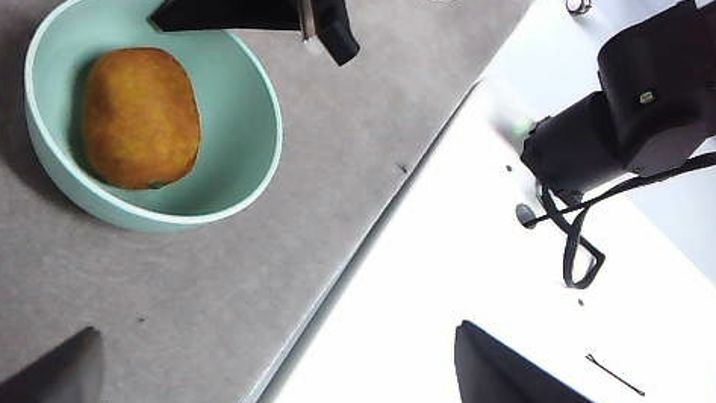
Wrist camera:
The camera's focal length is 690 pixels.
How far do the arm's fingertips sit from the teal-green bowl at (103,18)? Measure in inches. Number only. Answer: 9.6
